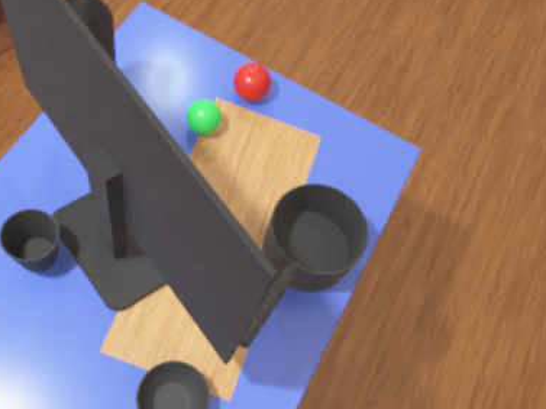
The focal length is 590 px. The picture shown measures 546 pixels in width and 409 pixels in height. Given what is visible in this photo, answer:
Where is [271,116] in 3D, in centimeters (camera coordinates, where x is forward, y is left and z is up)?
(121.7, 0.4, 17.6)

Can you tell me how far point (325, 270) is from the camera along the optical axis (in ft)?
3.525

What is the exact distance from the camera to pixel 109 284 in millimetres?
978

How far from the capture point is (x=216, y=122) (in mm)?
1127

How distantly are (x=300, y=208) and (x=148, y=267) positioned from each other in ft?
0.997

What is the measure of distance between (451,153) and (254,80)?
4.051 ft

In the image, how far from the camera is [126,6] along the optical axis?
7.321 ft

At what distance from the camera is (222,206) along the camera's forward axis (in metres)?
0.565

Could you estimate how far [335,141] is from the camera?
121.8 centimetres

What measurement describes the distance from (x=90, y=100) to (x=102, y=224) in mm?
257

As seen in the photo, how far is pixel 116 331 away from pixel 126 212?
215 mm

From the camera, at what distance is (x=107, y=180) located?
770mm

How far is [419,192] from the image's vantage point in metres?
2.092

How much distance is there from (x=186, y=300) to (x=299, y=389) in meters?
0.264

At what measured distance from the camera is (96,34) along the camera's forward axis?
3.046 ft

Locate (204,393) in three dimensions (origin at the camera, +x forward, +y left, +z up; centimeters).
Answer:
(90.7, 10.6, -29.6)

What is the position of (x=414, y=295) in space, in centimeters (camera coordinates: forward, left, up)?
(190.3, -45.0, -28.9)
